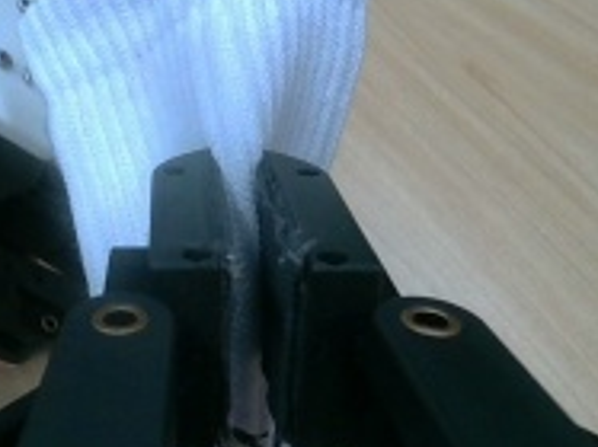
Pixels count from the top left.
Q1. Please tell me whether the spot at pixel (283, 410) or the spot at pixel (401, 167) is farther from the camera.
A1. the spot at pixel (401, 167)

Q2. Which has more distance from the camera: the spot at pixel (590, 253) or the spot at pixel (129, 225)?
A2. the spot at pixel (590, 253)

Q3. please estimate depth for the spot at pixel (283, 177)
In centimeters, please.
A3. 9.5 cm

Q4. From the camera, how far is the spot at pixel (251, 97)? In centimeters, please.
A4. 10.5 cm

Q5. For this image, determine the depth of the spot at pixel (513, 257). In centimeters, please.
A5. 28.7 cm

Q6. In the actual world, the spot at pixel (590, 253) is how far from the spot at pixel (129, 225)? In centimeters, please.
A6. 22.4 cm

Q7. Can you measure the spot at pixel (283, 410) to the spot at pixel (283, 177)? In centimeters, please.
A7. 3.0 cm

